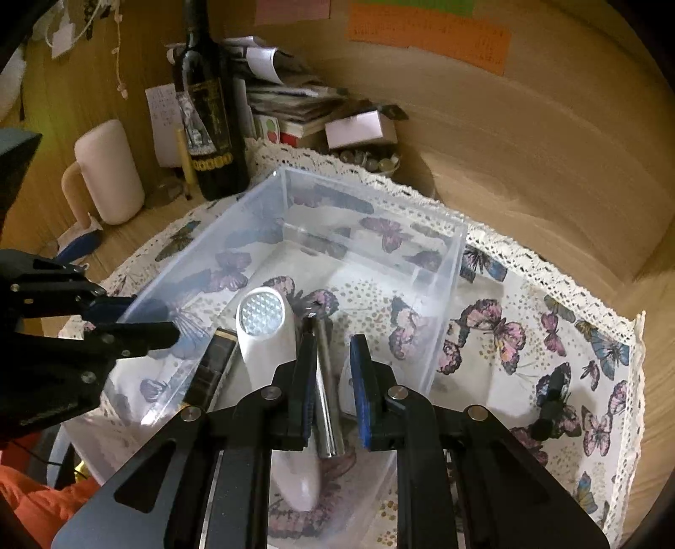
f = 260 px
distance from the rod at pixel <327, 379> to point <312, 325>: 1.7 in
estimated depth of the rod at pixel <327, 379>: 6.5 in
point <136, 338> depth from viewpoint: 4.2 in
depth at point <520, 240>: 11.8 in
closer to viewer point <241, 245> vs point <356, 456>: point <356, 456>
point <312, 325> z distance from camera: 7.4 in
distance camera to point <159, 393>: 6.0 in
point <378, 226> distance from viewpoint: 8.3 in
